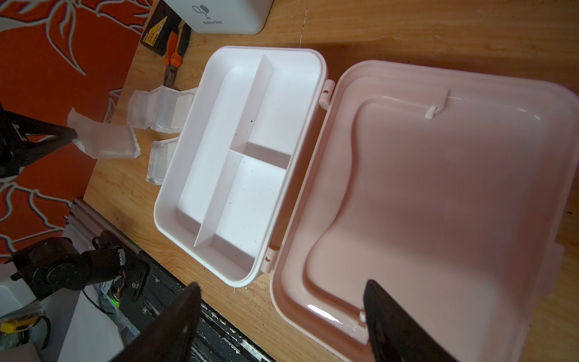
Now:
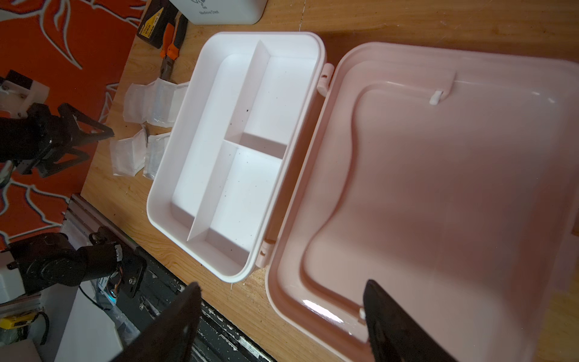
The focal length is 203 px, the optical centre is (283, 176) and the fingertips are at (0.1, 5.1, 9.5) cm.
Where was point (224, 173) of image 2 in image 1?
[229, 181]
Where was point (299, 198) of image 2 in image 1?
[302, 206]
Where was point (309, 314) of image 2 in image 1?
[312, 317]
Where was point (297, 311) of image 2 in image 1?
[300, 315]
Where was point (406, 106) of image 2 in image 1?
[403, 120]
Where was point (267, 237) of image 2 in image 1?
[271, 244]
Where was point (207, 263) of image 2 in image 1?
[213, 268]
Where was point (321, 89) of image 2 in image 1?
[323, 104]
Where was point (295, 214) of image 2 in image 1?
[299, 220]
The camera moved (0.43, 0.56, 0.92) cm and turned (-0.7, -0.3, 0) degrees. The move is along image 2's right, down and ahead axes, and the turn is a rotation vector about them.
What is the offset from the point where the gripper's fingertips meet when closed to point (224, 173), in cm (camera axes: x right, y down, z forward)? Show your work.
Same point in image 1: (229, 181)
Lens distortion: small
Without the rotation = (229, 181) rotated by (0.7, 0.3, 0) degrees = (230, 179)
Shift in x = 230 - 224 = 6 px, too small to triangulate
Depth ~ 22.2 cm
Right of the camera = (x - centre x) * depth / focal length = (224 - 283) * 22.2 / 203 = -6.5 cm
Down from the camera = (y - centre y) * depth / focal length = (173 - 176) * 22.2 / 203 = -0.3 cm
Offset = (right, down, depth) - fingertips = (-6.5, -0.3, 22.2) - (0.1, 5.1, 9.5) = (-6.6, -5.4, 12.7) cm
Between the fingers? no
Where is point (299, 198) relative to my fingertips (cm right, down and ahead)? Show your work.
Same point in image 1: (302, 206)
Lens distortion: small
Without the rotation = (302, 206) rotated by (0.7, 0.3, 0) degrees = (303, 203)
Shift in y = 203 - 198 = 5 px, too small to triangulate
Depth ~ 17.9 cm
Right of the camera = (x - centre x) * depth / focal length = (299 - 283) * 17.9 / 203 = 1.4 cm
Down from the camera = (y - centre y) * depth / focal length = (198 - 176) * 17.9 / 203 = 1.9 cm
Offset = (right, down, depth) - fingertips = (1.4, 1.9, 17.9) - (0.1, 5.1, 9.5) = (1.3, -3.2, 8.4) cm
Between the fingers? no
